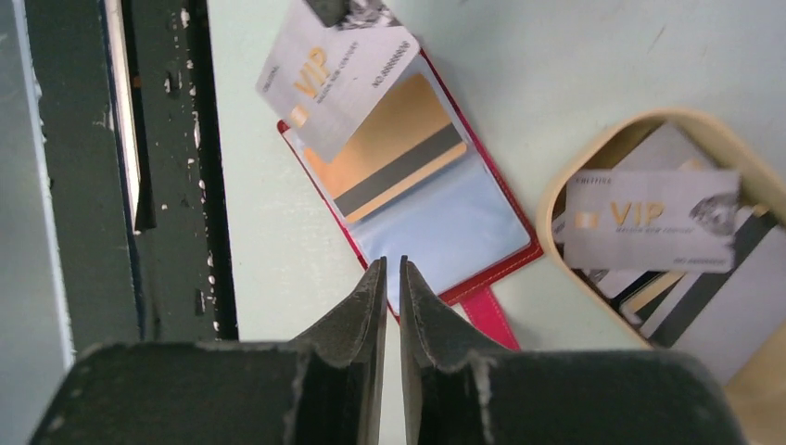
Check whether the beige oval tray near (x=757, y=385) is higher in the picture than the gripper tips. No.
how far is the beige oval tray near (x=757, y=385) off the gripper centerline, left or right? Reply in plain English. Maybe 211 mm right.
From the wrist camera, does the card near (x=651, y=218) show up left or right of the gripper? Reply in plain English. The answer is right.
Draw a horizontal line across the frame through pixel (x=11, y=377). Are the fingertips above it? Yes.
